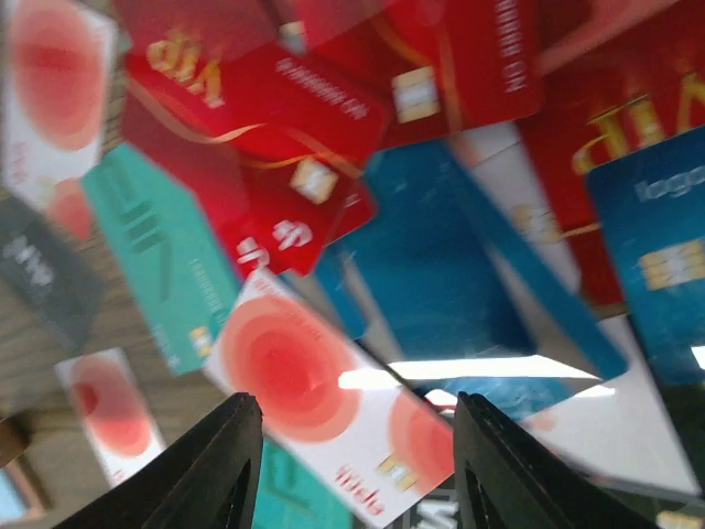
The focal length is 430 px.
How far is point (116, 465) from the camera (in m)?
0.217
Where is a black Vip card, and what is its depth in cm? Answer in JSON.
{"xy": [40, 267], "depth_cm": 19.7}
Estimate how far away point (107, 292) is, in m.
0.180
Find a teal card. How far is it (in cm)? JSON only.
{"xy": [177, 270], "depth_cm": 15.7}
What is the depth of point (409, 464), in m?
0.136
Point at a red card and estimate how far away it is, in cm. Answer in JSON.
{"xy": [452, 63], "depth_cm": 9.8}
